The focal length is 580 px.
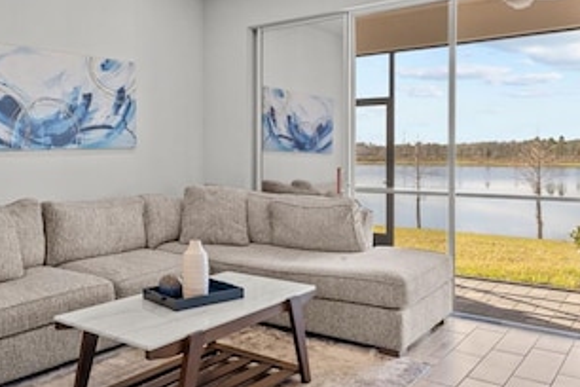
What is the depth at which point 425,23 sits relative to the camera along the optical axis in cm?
436

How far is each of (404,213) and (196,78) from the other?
2.25 meters

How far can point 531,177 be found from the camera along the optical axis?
4.55 meters

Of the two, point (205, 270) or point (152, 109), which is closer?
point (205, 270)

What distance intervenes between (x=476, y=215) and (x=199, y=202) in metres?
2.09

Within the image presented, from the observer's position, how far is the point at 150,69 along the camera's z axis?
15.8 feet

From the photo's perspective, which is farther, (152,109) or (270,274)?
(152,109)

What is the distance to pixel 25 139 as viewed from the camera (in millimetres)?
3763

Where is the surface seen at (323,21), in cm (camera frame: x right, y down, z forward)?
(26, -143, 480)

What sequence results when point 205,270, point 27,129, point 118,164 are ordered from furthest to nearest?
point 118,164, point 27,129, point 205,270

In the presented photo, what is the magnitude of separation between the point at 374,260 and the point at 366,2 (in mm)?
2018

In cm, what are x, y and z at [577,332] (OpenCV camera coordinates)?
(179, 87, 399)

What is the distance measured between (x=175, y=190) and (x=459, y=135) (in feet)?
7.92

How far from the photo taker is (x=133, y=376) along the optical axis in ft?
9.75

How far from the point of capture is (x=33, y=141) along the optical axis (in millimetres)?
3820

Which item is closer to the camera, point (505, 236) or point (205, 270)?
point (205, 270)

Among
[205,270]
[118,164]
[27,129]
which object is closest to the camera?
[205,270]

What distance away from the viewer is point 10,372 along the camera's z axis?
9.00 feet

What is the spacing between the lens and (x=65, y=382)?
2.86 m

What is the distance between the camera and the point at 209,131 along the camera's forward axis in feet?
17.8

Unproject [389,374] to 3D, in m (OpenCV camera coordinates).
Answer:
(0.50, 0.93, 3.15)

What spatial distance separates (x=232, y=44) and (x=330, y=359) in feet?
10.1

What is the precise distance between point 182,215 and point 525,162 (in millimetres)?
2613
